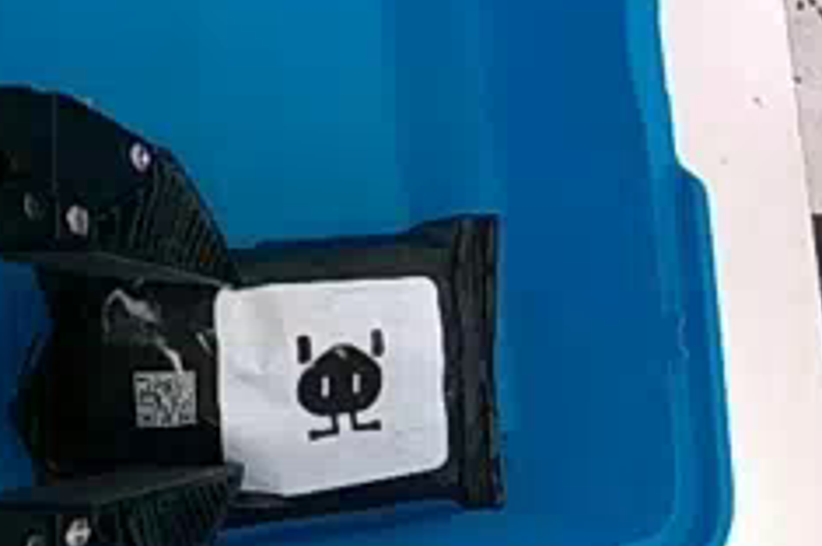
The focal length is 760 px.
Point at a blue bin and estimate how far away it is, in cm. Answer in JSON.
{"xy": [376, 92], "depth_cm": 25.6}
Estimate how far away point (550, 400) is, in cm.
25.8
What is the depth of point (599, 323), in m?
0.243
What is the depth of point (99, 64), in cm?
20.8
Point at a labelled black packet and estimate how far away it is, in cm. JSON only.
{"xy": [313, 379], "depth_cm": 20.0}
